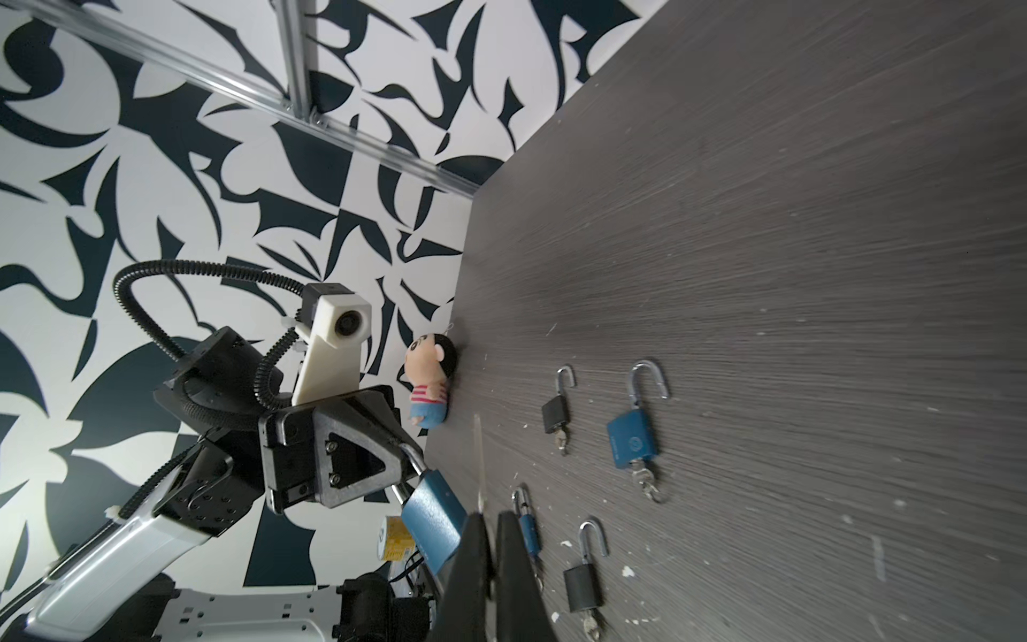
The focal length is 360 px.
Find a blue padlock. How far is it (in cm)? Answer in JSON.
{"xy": [434, 519], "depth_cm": 19.9}
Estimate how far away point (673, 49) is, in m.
0.357
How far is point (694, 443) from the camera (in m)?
0.250
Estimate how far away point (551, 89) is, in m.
0.584
